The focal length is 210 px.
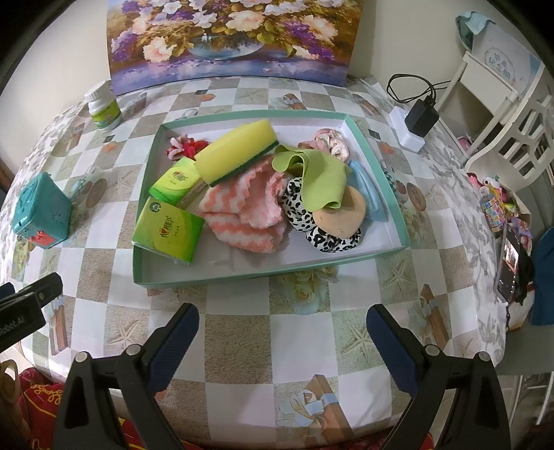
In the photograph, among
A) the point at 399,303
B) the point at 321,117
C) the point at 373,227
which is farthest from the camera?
the point at 321,117

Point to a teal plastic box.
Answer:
[40, 211]

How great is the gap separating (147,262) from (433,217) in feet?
1.302

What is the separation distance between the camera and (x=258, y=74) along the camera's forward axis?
367 mm

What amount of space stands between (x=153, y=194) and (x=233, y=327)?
0.167 meters

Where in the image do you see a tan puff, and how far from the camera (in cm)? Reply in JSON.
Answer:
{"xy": [343, 215], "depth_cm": 18.3}

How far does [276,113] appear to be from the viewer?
0.275 metres

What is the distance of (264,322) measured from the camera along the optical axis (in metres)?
0.192

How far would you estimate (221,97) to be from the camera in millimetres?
319

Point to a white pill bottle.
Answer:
[104, 107]

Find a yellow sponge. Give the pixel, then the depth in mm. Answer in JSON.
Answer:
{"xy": [239, 151], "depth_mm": 169}

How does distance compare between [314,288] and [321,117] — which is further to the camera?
[321,117]

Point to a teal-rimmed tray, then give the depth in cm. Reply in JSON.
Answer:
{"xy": [242, 275], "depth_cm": 18.1}

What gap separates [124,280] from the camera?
187 millimetres

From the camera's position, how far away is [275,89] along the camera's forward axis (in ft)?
1.124

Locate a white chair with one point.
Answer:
(502, 114)

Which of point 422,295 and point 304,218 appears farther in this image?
point 422,295

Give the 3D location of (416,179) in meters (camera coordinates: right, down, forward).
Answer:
(0.233, -0.110, 0.299)

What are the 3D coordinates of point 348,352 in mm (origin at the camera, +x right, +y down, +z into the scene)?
(68, 109, 186)

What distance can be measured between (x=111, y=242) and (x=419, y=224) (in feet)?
1.363

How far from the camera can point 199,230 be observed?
19.8 centimetres

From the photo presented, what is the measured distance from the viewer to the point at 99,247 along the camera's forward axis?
0.643ft

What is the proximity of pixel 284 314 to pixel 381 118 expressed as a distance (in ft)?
1.377
